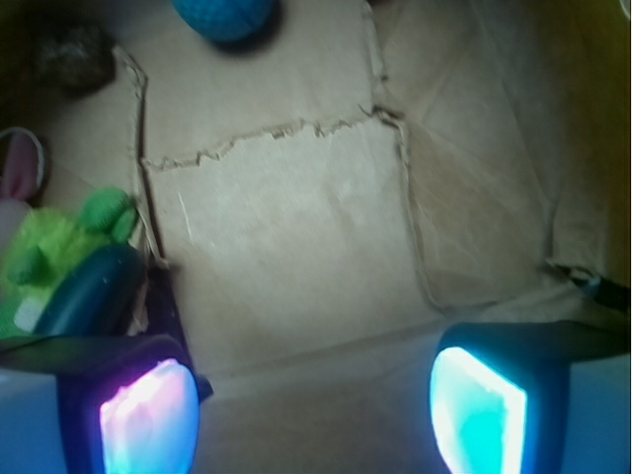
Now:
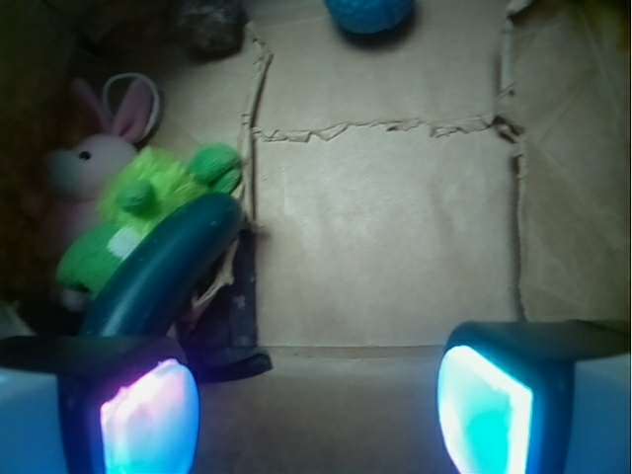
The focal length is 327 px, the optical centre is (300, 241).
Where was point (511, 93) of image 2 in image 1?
[384, 78]
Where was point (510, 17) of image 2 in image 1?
[366, 0]
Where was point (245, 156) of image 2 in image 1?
[138, 193]
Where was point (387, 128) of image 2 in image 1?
[274, 136]
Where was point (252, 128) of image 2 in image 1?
[141, 161]
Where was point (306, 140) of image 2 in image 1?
[197, 163]
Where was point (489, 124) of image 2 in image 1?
[370, 114]
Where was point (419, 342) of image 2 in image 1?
[342, 339]
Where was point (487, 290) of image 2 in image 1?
[396, 278]
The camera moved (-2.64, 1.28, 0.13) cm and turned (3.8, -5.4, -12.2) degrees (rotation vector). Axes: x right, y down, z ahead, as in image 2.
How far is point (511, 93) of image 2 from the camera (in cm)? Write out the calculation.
In image 1: (384, 78)
Lens distortion: too large to triangulate
Depth by eye ≈ 12.2 cm
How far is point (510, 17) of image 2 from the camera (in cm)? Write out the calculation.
In image 1: (366, 0)
Lens distortion: too large to triangulate
Depth by eye ≈ 11.3 cm
